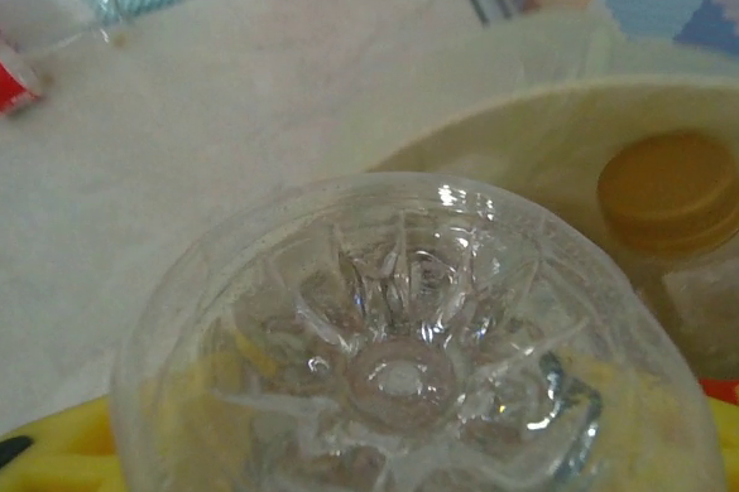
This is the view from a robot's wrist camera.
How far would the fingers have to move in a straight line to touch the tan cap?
I estimate 11 cm.
